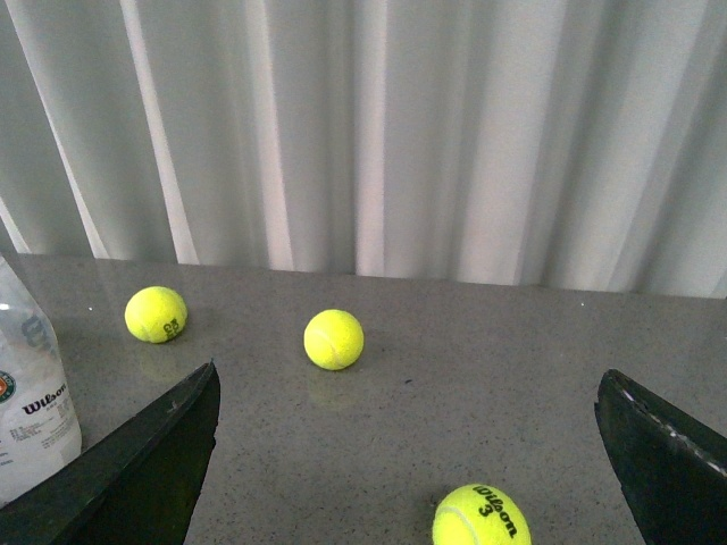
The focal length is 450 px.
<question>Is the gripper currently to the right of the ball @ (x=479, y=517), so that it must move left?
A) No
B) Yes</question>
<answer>A</answer>
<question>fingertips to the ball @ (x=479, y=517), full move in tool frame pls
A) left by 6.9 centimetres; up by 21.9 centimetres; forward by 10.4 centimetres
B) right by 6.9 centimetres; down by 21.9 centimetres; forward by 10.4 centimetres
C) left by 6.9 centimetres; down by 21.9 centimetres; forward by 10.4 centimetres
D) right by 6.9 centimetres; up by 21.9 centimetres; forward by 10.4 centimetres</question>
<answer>B</answer>
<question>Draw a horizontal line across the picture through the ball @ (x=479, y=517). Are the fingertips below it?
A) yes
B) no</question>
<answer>B</answer>
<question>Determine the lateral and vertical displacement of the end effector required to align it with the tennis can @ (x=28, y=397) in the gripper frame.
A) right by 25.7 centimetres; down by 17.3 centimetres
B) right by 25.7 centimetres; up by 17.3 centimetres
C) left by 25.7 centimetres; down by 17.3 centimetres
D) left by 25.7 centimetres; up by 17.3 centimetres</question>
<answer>C</answer>
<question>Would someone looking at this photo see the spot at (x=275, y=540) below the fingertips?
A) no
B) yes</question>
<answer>B</answer>
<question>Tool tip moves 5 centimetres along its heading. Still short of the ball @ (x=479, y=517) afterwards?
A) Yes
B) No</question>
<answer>A</answer>
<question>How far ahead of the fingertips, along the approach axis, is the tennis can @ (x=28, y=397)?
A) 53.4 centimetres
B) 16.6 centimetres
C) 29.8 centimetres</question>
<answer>B</answer>
